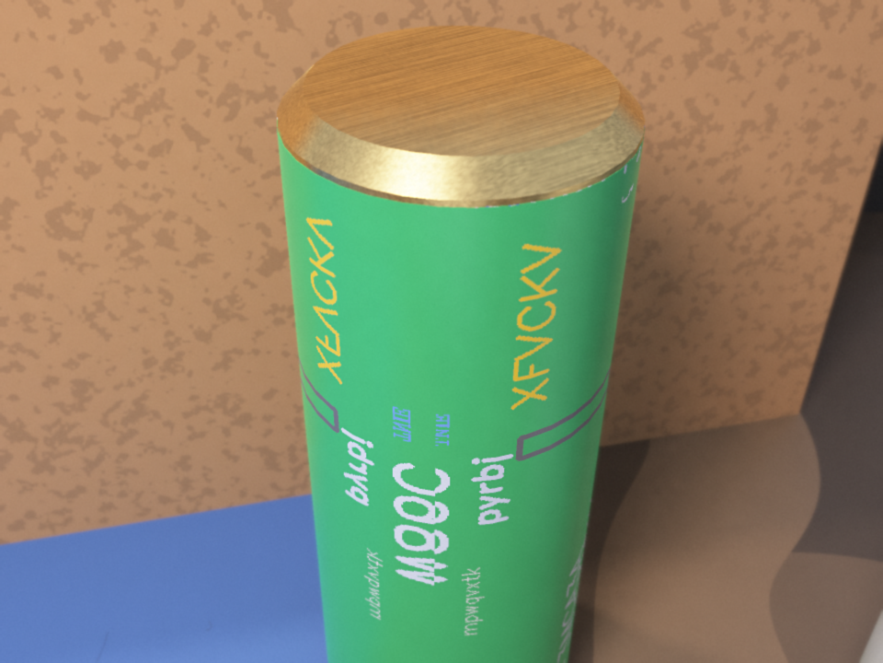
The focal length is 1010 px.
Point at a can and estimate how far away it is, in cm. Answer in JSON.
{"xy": [455, 331], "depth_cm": 13.7}
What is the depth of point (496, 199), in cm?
12.5
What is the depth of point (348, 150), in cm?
13.0
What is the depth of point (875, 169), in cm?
37.0
